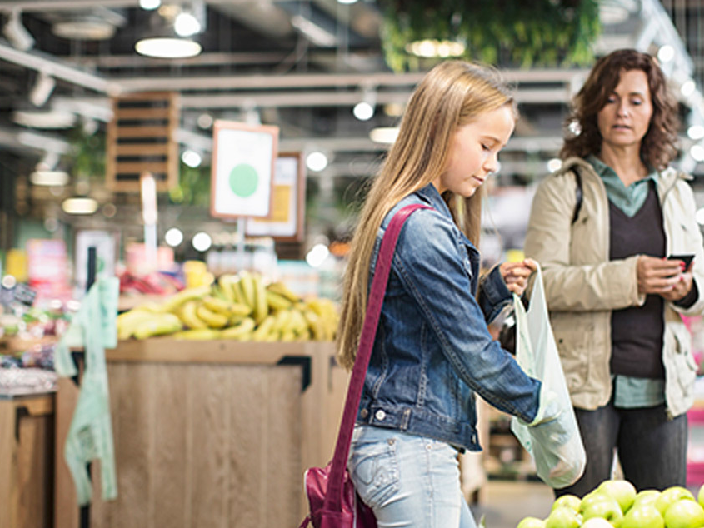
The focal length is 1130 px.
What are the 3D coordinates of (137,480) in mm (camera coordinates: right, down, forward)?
(-829, 835, 4386)

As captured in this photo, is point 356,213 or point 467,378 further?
point 356,213

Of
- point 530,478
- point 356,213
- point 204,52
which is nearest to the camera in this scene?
point 356,213

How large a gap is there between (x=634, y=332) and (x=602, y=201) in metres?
0.38

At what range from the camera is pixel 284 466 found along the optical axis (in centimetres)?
427

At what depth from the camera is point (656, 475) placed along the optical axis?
2.96 m

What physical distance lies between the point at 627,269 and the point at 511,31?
5.03 meters

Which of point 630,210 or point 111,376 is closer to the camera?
point 630,210

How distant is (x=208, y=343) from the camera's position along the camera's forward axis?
4361 millimetres

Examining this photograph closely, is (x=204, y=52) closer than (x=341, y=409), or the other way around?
(x=341, y=409)

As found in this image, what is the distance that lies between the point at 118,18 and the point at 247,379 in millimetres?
8079

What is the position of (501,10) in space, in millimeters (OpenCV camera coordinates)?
(1004, -1704, 7660)

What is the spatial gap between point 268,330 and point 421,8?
12.9ft

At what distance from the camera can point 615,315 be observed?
3.02 meters

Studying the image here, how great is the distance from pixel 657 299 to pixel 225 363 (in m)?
1.90

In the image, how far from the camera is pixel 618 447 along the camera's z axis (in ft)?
10.1

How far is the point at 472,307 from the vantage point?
2.07 m

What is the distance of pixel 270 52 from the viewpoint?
46.5 feet

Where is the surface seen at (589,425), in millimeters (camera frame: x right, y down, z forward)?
(626, 425, 2949)

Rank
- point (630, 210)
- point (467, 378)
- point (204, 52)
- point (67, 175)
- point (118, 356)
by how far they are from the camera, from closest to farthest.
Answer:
point (467, 378)
point (630, 210)
point (118, 356)
point (204, 52)
point (67, 175)

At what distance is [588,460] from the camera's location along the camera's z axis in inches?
116

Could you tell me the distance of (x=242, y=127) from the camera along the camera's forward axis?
213 inches

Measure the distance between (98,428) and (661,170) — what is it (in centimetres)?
224
